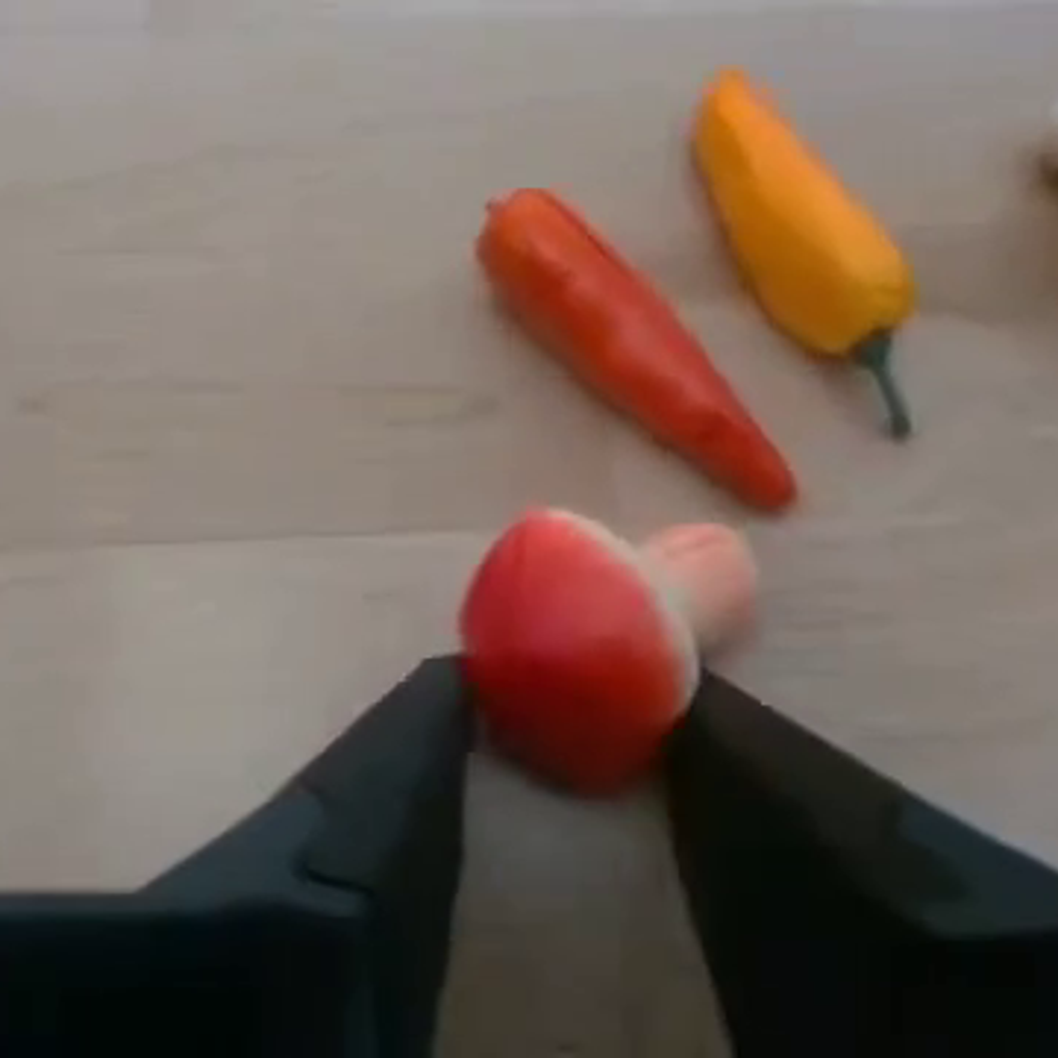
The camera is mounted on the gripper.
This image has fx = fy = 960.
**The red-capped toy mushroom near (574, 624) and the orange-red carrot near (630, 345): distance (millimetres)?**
About 45 millimetres.

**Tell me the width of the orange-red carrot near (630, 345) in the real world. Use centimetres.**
Approximately 1.5 centimetres.

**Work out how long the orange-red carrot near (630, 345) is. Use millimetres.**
around 55 millimetres

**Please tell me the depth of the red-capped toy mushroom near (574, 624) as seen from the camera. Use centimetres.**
About 9.4 centimetres.

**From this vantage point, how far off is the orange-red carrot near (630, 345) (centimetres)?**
Somewhere near 12.2 centimetres.

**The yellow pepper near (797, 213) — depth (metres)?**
Roughly 0.129 metres.

